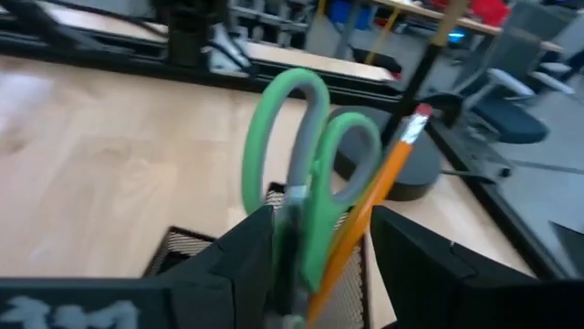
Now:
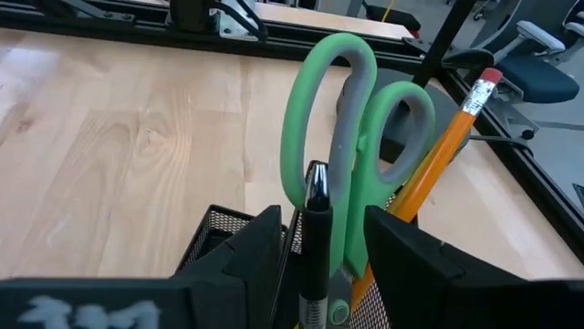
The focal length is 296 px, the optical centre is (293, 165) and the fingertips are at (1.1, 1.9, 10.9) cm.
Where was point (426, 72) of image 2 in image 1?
[400, 111]
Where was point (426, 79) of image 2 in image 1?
[399, 117]
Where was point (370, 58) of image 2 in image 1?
[321, 91]
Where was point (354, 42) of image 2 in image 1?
[310, 76]
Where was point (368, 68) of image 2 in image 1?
[320, 100]
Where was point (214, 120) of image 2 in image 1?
[203, 148]
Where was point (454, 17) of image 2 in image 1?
[424, 62]
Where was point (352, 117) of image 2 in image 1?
[307, 143]
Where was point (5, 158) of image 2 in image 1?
out of view
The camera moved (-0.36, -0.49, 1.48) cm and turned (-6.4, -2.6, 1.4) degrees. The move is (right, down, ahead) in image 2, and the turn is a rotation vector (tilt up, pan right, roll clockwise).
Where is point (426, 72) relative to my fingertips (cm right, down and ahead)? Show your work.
Match in image 1: (400, 111)
Lens distortion: small
With the camera's turn undone = (400, 111) rotated by (6.4, 2.6, -1.4) degrees = (417, 72)
Disparity in x = 417 - 426 = -9 px, too small to triangulate
Depth by eye ≈ 30.0 cm
Right of the camera = (x - centre x) * depth / focal length = (426 - 293) * 30.0 / 296 = 13.5 cm
Down from the camera = (y - centre y) * depth / focal length = (72 - 165) * 30.0 / 296 = -9.4 cm
From the fingertips = (right, down, depth) - fingertips = (13.5, -9.4, 30.0) - (1.1, 1.9, 10.9) = (12.4, -11.3, 19.1) cm
Between the fingers? no
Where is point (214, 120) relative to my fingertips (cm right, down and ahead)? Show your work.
Match in image 1: (203, 148)
Lens distortion: small
With the camera's turn undone = (203, 148) rotated by (6.4, 2.6, -1.4) degrees = (216, 117)
Disparity in y = 117 - 120 = -3 px, too small to triangulate
Depth by eye ≈ 29.3 cm
Right of the camera = (x - centre x) * depth / focal length = (214 - 293) * 29.3 / 296 = -7.8 cm
Down from the camera = (y - centre y) * depth / focal length = (120 - 165) * 29.3 / 296 = -4.5 cm
From the fingertips = (right, down, depth) - fingertips = (-7.8, -4.5, 29.3) - (1.1, 1.9, 10.9) = (-8.9, -6.4, 18.4) cm
Between the fingers? no
